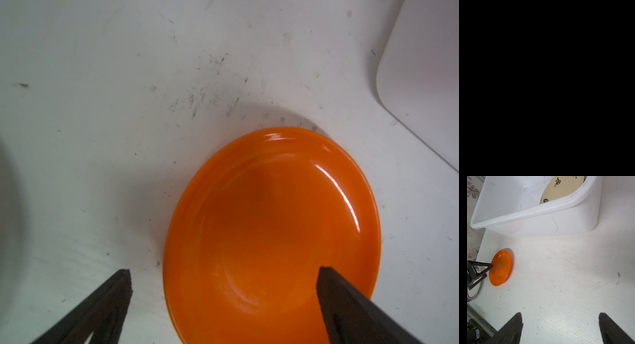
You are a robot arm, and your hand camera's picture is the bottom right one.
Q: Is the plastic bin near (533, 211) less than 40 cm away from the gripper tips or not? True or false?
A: True.
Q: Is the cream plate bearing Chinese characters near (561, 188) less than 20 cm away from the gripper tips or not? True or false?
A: False.
